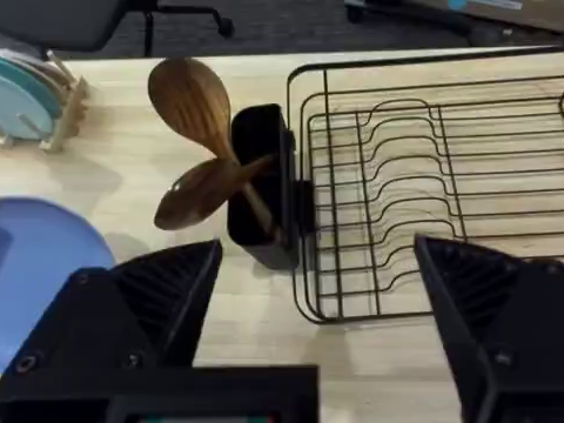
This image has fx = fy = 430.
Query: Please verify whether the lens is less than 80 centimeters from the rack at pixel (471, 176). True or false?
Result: True.
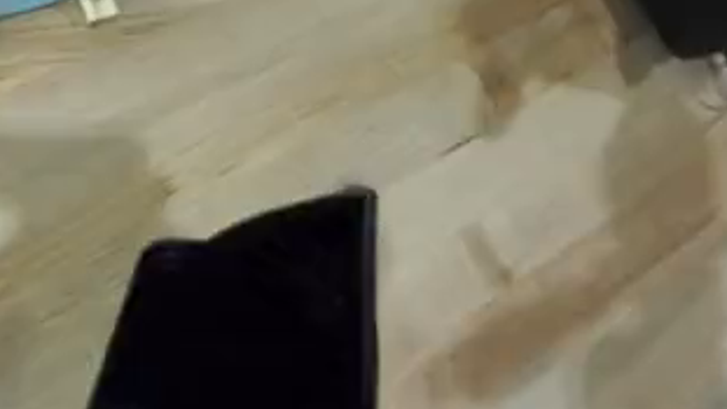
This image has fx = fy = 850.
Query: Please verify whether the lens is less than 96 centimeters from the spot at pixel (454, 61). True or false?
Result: True.
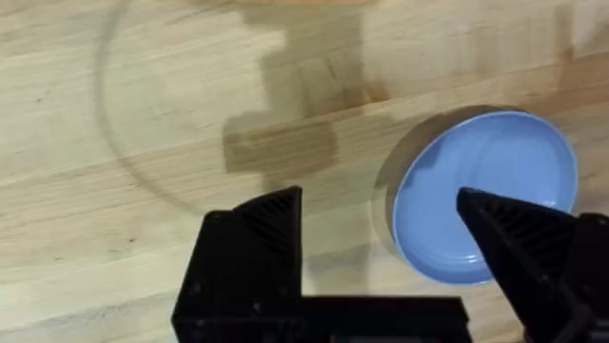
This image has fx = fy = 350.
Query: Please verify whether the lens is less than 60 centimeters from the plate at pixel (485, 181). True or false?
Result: True.
